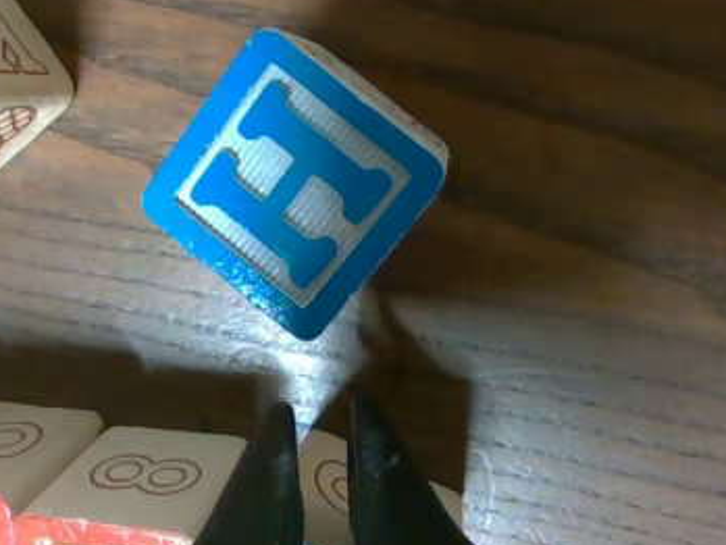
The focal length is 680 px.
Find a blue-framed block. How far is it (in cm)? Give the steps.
Pixel: (346, 163)
Edges: (202, 107), (386, 254)
Span in pixels = sqrt((386 - 202)**2 + (254 - 107)**2) = 236 px
Real span ~ 3.0 cm
Depth = focal length * real span / span in pixels = 680 * 3.0 / 236 = 8.6 cm
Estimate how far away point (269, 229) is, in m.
0.087
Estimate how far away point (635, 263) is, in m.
0.107
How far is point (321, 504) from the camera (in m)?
0.106
